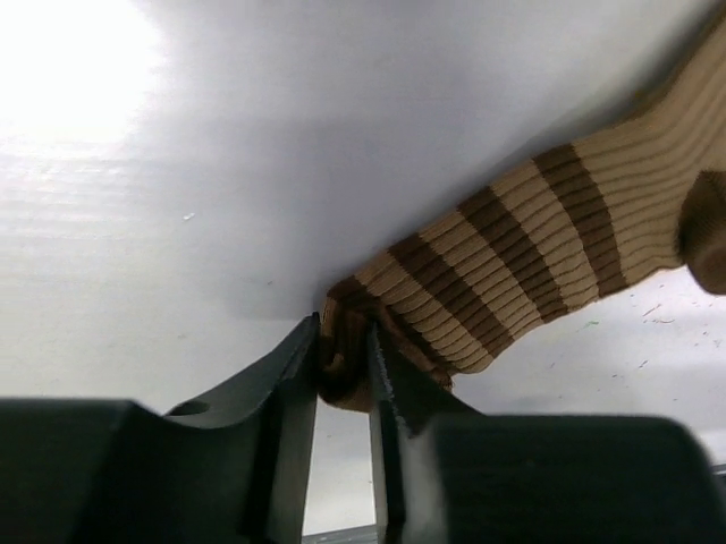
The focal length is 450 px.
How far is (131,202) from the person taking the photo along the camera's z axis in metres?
0.110

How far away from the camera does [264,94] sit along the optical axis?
0.099 metres

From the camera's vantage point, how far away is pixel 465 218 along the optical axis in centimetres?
13.3

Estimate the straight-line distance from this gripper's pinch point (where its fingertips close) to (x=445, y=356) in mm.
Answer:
41

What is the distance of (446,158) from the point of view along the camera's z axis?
12.1 cm

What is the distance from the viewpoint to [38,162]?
0.099 meters

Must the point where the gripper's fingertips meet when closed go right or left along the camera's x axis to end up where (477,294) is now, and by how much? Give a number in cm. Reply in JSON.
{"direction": "right", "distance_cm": 4.4}

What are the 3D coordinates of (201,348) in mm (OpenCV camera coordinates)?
(-55, 25, 153)

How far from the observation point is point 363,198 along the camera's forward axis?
12.4 cm

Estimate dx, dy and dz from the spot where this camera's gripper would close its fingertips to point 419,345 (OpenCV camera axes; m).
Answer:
(0.027, 0.007, 0.010)

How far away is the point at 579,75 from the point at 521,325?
86 mm

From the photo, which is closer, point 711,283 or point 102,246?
point 102,246

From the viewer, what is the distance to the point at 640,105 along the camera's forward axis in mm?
121

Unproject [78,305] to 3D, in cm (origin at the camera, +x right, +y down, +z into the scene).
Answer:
(-8.3, 0.9, 12.9)

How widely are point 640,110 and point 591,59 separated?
0.023m

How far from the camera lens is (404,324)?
15.3 cm

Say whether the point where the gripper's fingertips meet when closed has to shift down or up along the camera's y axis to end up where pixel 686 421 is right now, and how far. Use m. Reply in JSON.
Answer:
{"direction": "down", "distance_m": 0.087}

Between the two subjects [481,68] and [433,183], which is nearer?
[481,68]

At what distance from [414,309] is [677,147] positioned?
0.090 m

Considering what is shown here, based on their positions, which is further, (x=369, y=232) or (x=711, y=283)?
(x=711, y=283)

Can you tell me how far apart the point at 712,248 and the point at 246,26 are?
0.154 m

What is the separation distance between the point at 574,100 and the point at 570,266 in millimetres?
54

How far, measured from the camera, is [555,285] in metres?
0.150

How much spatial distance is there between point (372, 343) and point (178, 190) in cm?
6.4

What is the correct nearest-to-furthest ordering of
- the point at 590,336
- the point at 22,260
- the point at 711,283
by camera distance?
1. the point at 22,260
2. the point at 711,283
3. the point at 590,336

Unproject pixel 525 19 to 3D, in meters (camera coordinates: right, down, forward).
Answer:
(0.037, -0.058, 0.100)

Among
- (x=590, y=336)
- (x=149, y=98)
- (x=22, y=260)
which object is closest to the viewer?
(x=149, y=98)
